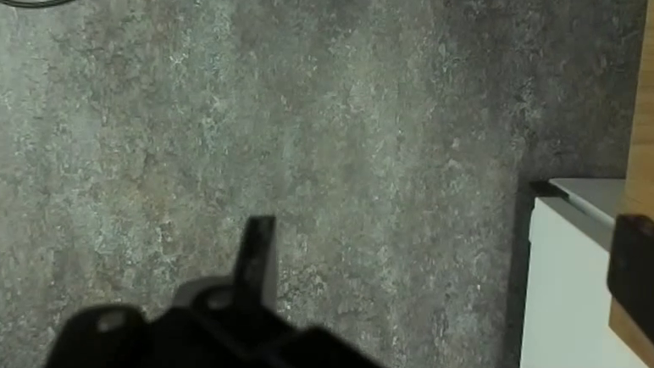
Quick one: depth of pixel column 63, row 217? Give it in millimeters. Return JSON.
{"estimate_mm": 1041}
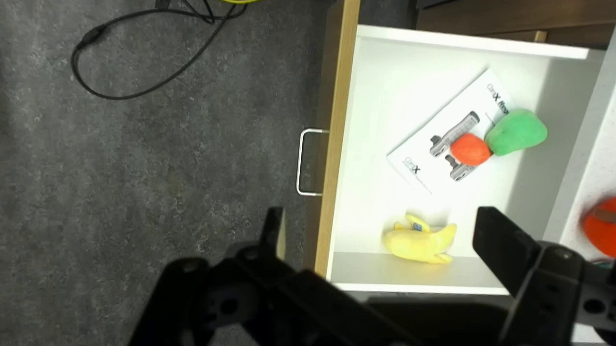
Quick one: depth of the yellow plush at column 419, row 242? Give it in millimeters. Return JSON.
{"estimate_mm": 587}
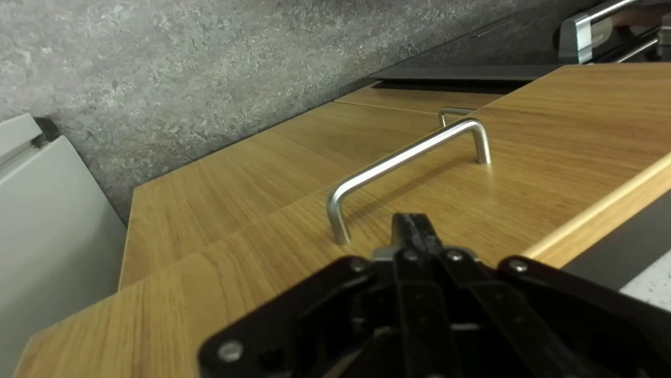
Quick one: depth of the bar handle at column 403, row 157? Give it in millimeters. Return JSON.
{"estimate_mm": 222}
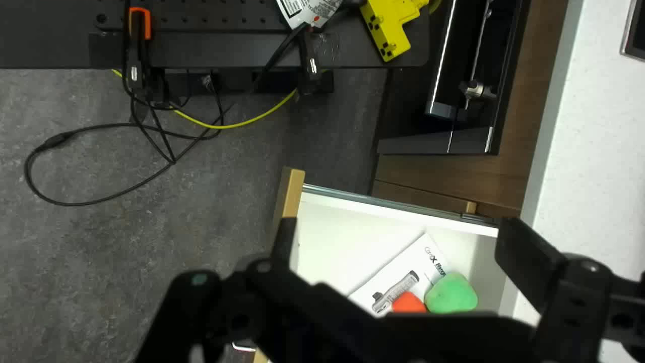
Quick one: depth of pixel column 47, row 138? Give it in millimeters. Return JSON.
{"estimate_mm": 1166}
